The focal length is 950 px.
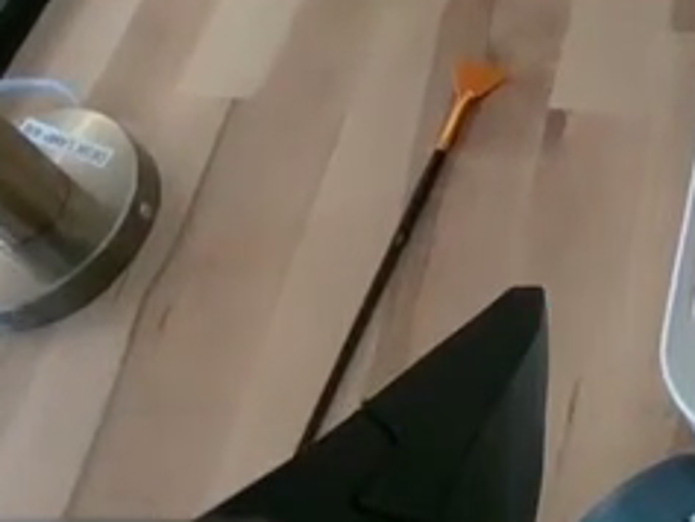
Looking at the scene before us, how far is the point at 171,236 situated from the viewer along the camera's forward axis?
16.36 inches

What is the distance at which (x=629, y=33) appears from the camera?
0.39 meters

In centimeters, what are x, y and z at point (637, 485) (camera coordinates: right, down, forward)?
(7.8, 6.1, 25.4)

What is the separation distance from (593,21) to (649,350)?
0.15 meters

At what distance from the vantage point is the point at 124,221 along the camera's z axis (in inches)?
16.05

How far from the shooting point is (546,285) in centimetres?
34.4

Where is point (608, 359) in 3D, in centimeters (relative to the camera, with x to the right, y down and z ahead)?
(9.0, 3.5, 32.2)

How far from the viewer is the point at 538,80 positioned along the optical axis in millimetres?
391

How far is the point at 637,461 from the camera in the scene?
0.30 metres

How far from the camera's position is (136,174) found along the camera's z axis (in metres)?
0.42

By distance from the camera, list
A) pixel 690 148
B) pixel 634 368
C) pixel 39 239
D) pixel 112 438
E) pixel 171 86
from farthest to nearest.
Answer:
1. pixel 171 86
2. pixel 39 239
3. pixel 112 438
4. pixel 690 148
5. pixel 634 368

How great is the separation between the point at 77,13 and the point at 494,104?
231mm

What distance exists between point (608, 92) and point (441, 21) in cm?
9.0

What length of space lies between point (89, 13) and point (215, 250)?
0.17 m

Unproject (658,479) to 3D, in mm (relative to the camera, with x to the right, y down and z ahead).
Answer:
(84, 60, 253)

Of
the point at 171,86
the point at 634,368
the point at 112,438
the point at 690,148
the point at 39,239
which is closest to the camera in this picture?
the point at 634,368

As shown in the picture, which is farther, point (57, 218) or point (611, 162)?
point (57, 218)

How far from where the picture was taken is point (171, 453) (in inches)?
14.43

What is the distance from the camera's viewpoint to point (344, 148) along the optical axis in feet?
1.34

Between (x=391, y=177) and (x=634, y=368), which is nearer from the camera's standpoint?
(x=634, y=368)

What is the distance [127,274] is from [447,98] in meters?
0.15

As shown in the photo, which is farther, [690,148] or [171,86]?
[171,86]

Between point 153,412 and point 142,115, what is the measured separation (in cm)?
14.5
